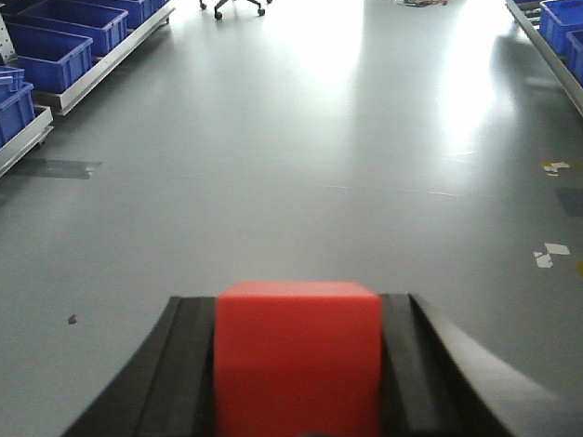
Distance of the surface at [537, 233] relative to the surface at [366, 66]? A rough figure will do. -> About 1.6 m.
Please report the distance between the lens and the surface at [137, 112]. A rough figure will do. -> About 2.5 m.
From this vantage point, how far off is the surface at [199, 152]? A rough figure will do. -> About 2.1 m.
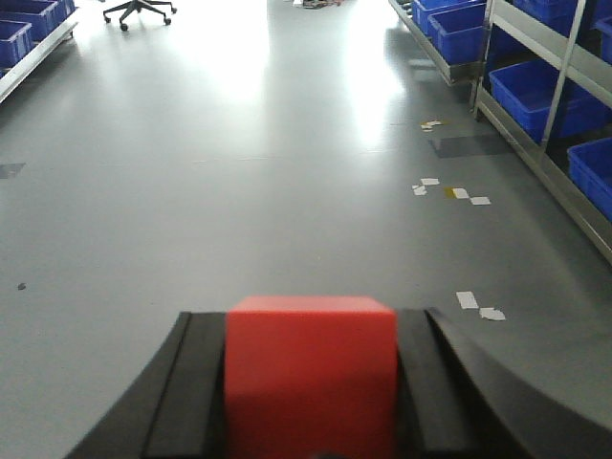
Distance of the surface at [428, 332] relative to the surface at [140, 271]? A rough figure will do. -> About 1.6 m.
Please report the distance between the lens and the surface at [318, 54]. A rough figure will do. -> About 3.3 m.
From this vantage point, how far off is the surface at [140, 271]? A rough figure will do. -> About 1.6 m.
